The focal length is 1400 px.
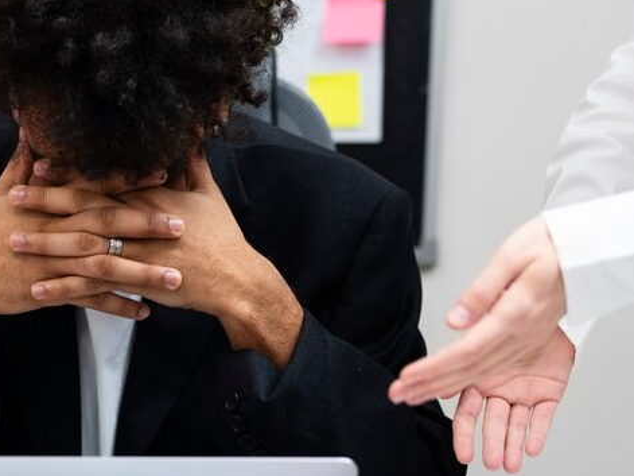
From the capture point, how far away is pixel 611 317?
2.56 meters

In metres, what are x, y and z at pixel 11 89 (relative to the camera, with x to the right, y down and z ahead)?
(-0.27, -0.13, 1.23)

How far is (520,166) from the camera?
254 centimetres

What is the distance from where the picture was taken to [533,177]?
2.55 m

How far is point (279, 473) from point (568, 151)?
0.68 meters

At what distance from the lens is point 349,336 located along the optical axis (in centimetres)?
142

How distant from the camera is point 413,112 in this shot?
250 cm

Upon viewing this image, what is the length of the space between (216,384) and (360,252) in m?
0.22

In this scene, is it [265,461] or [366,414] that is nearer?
[265,461]

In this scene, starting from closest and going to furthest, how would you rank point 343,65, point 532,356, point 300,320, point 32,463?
point 32,463 → point 532,356 → point 300,320 → point 343,65

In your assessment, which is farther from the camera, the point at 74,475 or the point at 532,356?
the point at 532,356

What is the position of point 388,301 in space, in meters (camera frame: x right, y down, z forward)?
(0.07, 0.06, 1.44)

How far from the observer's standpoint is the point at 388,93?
2496 millimetres

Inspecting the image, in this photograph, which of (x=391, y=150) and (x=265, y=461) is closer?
(x=265, y=461)

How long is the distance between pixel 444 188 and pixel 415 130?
4.7 inches

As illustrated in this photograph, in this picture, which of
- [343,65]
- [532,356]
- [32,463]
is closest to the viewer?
[32,463]

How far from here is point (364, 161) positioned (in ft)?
8.21

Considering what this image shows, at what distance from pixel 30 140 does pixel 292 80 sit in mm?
1292

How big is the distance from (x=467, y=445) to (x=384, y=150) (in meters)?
1.36

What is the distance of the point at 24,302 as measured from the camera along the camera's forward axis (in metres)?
1.23

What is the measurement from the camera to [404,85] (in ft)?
8.18

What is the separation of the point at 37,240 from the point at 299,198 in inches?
14.0

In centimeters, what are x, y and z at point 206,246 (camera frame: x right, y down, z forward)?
(-10, 1, 124)
